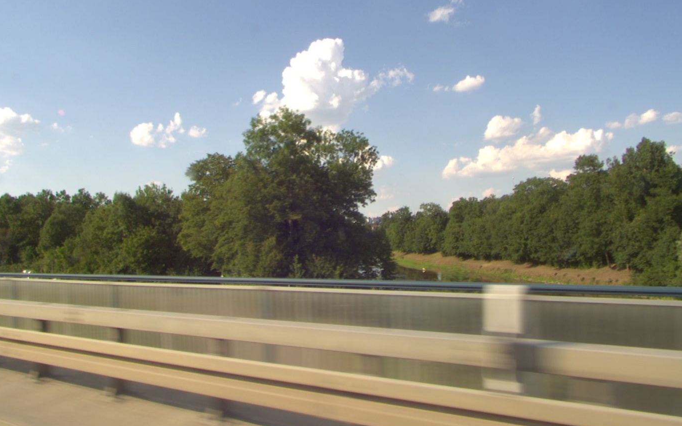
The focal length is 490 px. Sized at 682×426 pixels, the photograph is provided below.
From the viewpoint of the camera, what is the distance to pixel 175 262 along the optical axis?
71304 millimetres

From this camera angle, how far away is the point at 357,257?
53.6m

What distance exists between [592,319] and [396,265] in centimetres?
6310

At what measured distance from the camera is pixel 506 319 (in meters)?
2.77

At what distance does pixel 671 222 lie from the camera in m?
81.8

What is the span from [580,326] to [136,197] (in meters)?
82.1

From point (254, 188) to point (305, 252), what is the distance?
768 centimetres

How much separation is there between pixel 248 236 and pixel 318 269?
8.97 metres

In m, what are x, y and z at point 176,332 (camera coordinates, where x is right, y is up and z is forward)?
(-1.42, -0.99, 4.06)

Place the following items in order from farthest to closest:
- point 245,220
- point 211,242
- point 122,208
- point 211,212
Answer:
point 122,208, point 211,242, point 211,212, point 245,220

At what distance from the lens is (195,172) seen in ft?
195

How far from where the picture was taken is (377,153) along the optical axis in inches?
3079

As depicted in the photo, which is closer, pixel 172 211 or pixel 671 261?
pixel 172 211

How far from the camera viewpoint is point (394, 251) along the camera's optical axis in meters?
65.4

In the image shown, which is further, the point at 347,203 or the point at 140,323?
the point at 347,203

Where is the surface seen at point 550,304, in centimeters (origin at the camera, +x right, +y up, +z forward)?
(150, -64, 365)

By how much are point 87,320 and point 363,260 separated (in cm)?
5117

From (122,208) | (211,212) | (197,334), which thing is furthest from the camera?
(122,208)

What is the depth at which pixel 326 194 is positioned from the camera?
5638 cm

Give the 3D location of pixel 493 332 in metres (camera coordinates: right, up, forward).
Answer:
(1.17, -0.90, 3.87)

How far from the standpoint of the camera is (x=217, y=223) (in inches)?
1869

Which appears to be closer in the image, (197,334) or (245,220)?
(197,334)

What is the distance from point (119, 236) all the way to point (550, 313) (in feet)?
248
